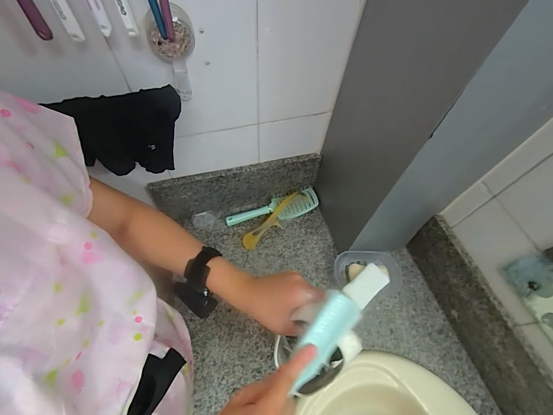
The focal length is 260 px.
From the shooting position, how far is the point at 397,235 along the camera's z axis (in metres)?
0.619

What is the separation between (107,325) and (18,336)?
0.365ft

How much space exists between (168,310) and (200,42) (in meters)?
0.438

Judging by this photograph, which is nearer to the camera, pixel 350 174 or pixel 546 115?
pixel 546 115

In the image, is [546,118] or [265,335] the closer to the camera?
[546,118]

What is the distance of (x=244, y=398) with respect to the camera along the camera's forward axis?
0.906ft

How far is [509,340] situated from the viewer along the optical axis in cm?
47.5

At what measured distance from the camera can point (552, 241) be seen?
15.52 inches

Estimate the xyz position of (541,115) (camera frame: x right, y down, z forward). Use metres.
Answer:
(0.340, -0.118, 0.339)

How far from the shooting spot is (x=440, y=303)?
2.020ft

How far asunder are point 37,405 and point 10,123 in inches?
9.41

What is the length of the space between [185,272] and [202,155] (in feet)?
0.856

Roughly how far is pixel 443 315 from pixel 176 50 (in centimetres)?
73.7

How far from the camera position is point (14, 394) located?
188 mm

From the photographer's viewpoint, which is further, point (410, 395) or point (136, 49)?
point (410, 395)

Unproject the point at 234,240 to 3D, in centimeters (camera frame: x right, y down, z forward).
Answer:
(-10.8, 8.3, 67.2)

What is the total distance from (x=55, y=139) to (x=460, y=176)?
1.865ft

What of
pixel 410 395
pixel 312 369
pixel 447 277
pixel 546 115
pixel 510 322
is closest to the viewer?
pixel 312 369

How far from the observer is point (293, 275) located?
0.364 m

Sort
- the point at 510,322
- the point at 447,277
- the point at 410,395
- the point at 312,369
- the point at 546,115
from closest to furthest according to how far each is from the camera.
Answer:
the point at 312,369 → the point at 546,115 → the point at 510,322 → the point at 410,395 → the point at 447,277

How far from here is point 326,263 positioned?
66.3 cm

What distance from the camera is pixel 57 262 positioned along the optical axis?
230 millimetres

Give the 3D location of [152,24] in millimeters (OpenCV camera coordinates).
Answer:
(-146, -217, 313)
